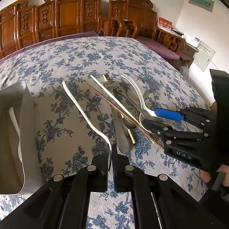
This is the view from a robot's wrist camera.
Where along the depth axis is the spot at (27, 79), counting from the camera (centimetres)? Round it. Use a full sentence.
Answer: The distance between the lens and the spot at (27, 79) is 23 centimetres.
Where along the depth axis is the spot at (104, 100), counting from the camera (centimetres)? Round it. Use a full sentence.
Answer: The distance between the lens and the spot at (104, 100) is 23 centimetres.
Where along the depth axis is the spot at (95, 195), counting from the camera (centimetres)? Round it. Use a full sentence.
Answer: The distance between the lens and the spot at (95, 195) is 12 centimetres.
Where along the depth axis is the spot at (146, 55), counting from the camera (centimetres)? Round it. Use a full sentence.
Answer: The distance between the lens and the spot at (146, 55) is 43 centimetres.
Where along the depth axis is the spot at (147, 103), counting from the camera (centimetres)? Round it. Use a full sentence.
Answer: The distance between the lens and the spot at (147, 103) is 25 centimetres.
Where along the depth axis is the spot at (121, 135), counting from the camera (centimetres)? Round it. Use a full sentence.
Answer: The distance between the lens and the spot at (121, 135) is 19 centimetres.
